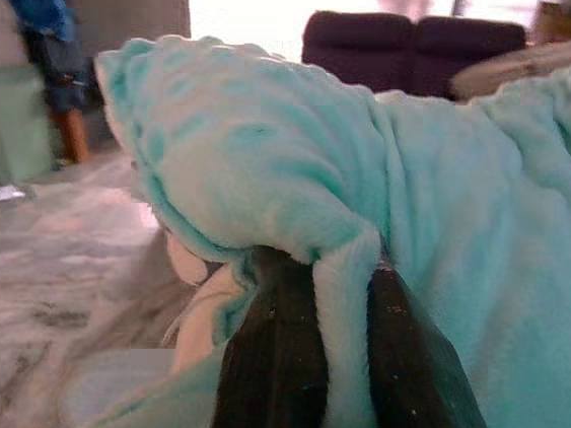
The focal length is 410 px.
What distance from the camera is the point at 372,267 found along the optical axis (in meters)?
0.07

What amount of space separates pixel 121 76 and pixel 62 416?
3.565 ft

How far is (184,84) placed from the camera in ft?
0.39

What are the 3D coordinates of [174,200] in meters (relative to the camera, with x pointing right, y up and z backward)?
(-0.026, 0.003, -0.097)

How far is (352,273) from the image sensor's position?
0.216 ft

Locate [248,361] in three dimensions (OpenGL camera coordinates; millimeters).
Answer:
(-5, -22, -61)

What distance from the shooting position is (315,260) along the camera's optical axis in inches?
2.78

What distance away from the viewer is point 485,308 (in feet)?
0.31

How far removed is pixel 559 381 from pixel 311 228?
0.07m

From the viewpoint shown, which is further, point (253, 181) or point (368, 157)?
point (368, 157)

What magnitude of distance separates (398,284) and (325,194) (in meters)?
0.02

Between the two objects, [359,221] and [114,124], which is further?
[114,124]

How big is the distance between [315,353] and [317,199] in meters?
0.03

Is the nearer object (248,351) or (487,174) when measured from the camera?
(248,351)

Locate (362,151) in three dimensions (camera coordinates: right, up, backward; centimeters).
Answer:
(2.1, 1.7, -11.4)

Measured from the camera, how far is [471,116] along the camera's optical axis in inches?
5.78

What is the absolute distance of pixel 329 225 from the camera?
6.9 cm

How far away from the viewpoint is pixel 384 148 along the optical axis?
119 mm

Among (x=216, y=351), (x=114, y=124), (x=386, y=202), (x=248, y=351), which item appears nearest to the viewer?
(x=248, y=351)

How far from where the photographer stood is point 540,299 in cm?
9.5

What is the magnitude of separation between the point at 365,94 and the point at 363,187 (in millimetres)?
40

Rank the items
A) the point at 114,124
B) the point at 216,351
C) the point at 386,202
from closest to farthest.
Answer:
the point at 216,351 < the point at 386,202 < the point at 114,124
